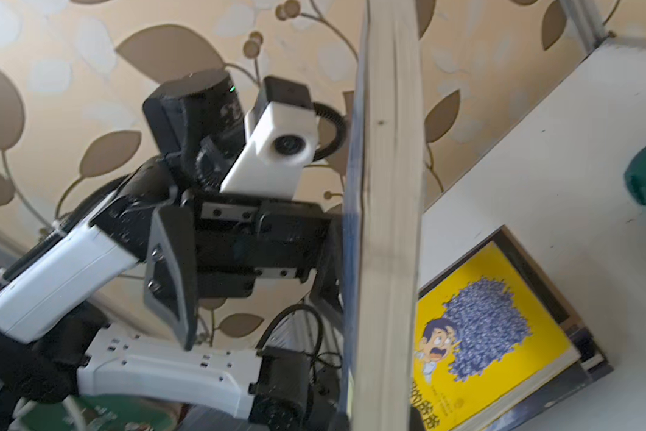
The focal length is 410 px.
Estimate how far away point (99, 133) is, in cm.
67.3
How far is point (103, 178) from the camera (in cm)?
70.2
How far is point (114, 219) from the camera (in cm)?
34.8
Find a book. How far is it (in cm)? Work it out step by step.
Location: (506, 347)
Edges: (439, 276), (527, 420)
Size in the image = sqrt((527 - 439)^2 + (420 - 276)^2) = 169 px
Actual size ≈ 16.4 cm
Distance from the camera = focal length * actual size / size in the image = 410 * 16.4 / 169 = 39.8 cm
